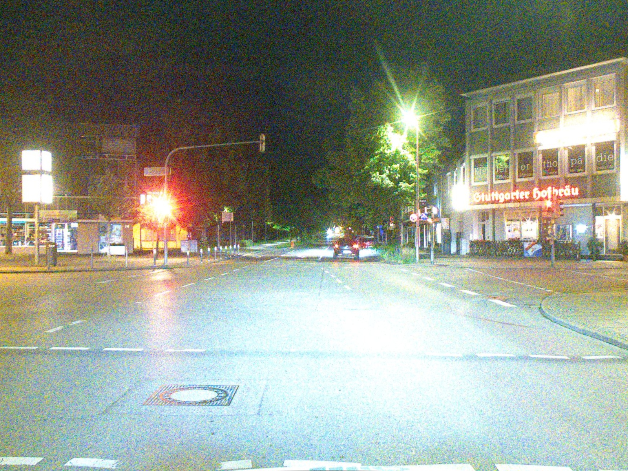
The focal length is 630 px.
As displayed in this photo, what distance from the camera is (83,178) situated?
51690 millimetres

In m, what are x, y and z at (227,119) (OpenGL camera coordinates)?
(-9.32, 11.91, -68.60)

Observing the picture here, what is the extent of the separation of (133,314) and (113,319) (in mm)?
777

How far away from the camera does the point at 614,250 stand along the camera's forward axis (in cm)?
3718

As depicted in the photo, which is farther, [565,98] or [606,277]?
[565,98]

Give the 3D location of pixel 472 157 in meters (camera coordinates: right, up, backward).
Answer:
(10.18, 4.79, -40.45)

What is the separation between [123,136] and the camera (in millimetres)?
52568

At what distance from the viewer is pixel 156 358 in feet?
25.8

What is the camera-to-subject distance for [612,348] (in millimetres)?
8865

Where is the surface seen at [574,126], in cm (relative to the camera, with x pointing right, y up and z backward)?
(1440, 571, -3472)

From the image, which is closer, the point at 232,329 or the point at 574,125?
the point at 232,329

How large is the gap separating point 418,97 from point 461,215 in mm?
13190

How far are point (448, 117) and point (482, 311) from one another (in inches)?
1113

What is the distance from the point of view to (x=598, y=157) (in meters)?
34.1

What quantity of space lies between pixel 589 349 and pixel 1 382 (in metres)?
7.44

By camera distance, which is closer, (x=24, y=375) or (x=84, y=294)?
(x=24, y=375)

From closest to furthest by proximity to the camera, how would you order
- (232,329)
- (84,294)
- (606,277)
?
(232,329)
(84,294)
(606,277)

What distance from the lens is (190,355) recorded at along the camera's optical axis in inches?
317

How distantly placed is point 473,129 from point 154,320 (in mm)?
32844

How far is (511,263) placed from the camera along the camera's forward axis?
1270 inches

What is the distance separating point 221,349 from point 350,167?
116ft

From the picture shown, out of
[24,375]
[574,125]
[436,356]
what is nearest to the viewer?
[24,375]

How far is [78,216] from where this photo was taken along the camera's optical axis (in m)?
51.9
